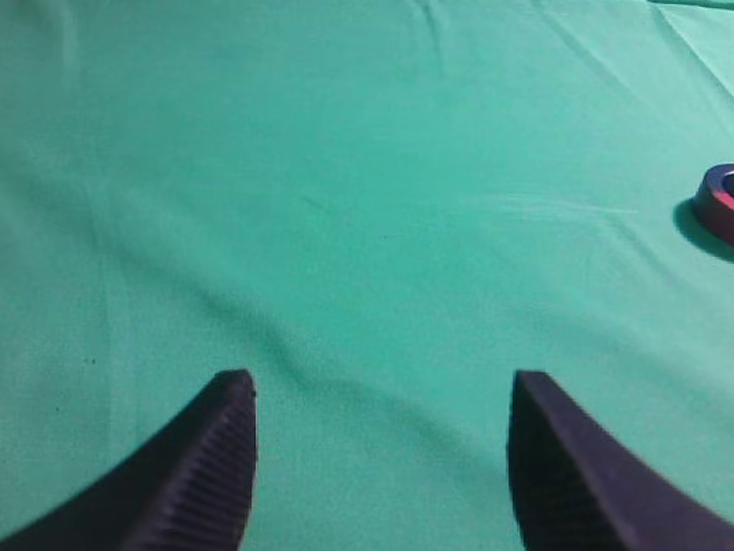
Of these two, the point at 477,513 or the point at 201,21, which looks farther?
the point at 201,21

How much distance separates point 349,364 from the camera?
0.861 feet

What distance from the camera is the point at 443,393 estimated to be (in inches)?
10.05

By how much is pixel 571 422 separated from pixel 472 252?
221 millimetres

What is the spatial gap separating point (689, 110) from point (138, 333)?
0.36 metres

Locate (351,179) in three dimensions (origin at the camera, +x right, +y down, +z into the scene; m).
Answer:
(-0.008, -0.051, 0.353)

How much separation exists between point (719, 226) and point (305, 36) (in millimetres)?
298

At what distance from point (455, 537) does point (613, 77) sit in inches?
13.99

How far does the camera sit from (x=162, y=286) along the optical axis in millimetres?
286

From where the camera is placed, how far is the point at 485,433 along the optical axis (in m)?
0.24

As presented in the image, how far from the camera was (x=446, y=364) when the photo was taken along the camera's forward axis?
0.872 ft

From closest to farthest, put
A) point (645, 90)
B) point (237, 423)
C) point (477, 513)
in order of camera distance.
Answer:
point (237, 423)
point (477, 513)
point (645, 90)

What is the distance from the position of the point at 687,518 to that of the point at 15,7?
0.53 meters

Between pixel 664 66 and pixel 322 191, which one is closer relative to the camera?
pixel 322 191

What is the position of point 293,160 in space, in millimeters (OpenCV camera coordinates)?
(-40, -63, 363)

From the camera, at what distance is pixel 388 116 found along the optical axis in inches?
15.87

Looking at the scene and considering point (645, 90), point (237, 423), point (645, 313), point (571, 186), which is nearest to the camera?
point (237, 423)

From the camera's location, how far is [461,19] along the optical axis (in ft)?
1.68

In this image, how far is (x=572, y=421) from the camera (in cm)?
9.9

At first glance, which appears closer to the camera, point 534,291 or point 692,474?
point 692,474

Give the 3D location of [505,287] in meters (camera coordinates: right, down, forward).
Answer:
(0.061, 0.005, 0.300)

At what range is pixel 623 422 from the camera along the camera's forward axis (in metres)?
0.25

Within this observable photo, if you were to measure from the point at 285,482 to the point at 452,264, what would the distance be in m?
0.13
